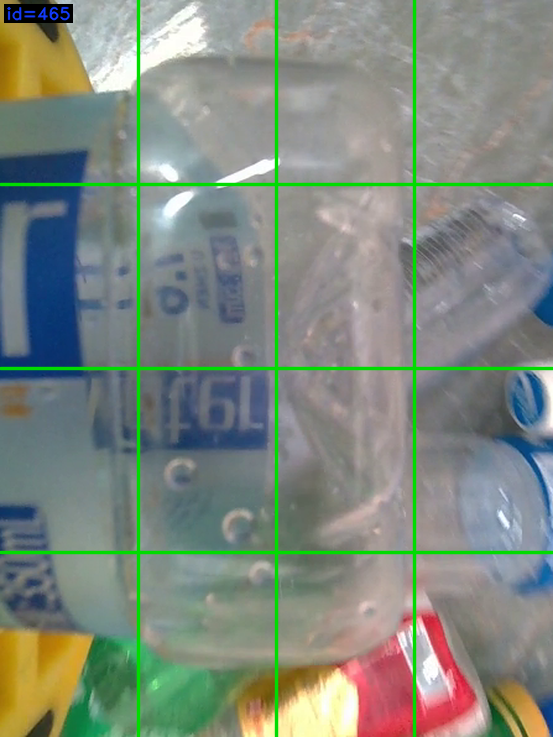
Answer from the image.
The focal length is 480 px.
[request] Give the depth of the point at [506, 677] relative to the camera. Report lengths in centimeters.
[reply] 25.6 cm
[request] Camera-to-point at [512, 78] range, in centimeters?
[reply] 20.6 cm
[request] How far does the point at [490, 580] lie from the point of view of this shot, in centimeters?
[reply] 18.1 cm
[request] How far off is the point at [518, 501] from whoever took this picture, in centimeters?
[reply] 17.6 cm
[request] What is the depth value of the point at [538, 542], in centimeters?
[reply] 17.3 cm
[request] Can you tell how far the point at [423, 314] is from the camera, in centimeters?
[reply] 16.6 cm
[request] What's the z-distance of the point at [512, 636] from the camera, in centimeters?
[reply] 25.3 cm
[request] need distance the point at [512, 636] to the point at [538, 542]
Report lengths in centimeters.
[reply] 11.7 cm
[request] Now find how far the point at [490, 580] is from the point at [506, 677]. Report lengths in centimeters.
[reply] 12.3 cm
